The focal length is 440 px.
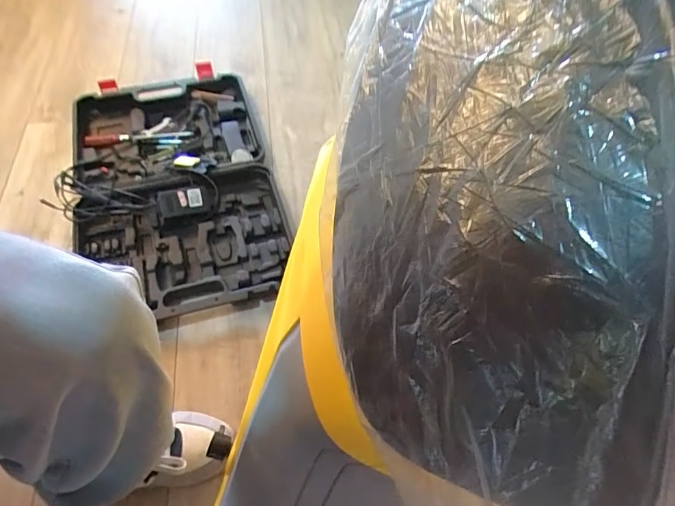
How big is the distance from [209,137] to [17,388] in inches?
32.29

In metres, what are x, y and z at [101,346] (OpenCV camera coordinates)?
(-0.154, 0.061, 0.288)

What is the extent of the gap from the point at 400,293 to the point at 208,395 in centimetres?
69.8

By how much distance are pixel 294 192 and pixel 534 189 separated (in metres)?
0.839

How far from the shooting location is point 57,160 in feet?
3.149

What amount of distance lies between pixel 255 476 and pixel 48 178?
33.31 inches

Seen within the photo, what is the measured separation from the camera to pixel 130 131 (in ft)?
3.287

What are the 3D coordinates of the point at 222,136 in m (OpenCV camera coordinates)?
(-0.258, -0.262, 0.992)

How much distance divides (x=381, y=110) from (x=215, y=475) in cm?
67.6

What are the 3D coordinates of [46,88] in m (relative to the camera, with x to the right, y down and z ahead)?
(-0.707, -0.400, 1.071)

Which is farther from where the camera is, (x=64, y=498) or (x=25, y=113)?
(x=25, y=113)

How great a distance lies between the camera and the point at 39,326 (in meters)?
0.272

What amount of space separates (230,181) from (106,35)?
59.9 centimetres

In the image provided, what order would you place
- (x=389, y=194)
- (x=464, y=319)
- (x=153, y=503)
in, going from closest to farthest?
(x=464, y=319), (x=389, y=194), (x=153, y=503)

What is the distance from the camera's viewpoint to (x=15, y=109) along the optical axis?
1.053 metres

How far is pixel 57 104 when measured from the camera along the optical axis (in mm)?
1038

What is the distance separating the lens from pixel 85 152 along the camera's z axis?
38.05 inches

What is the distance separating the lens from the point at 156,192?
2.879ft

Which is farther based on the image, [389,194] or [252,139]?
[252,139]

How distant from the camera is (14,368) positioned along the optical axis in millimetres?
266

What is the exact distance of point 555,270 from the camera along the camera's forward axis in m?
0.109

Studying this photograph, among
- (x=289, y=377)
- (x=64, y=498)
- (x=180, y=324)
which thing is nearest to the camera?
(x=289, y=377)

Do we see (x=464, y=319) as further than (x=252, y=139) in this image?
No
